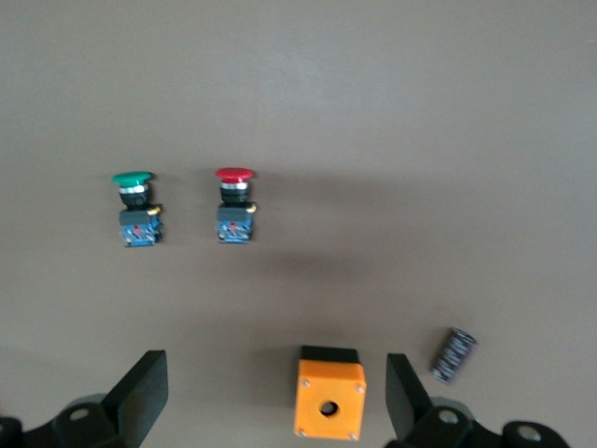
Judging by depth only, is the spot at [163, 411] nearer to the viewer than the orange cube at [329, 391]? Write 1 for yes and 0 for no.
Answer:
0
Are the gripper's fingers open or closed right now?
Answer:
They're open.
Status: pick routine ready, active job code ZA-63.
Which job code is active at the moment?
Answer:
The active job code is ZA-63.
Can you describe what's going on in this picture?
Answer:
A robot gripper with two black fingers is seen over a plain greyish surface. An orange block with a black end and a round hole sits between the fingertips, with a small dark cylinder off to the right. Farther up are two push-button switches, one with a green top and one with a red top, both with blue bases.
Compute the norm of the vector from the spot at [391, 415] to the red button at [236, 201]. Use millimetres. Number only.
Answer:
291
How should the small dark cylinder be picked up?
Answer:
Grip gently across its sides; it may roll.
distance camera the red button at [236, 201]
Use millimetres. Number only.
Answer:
394
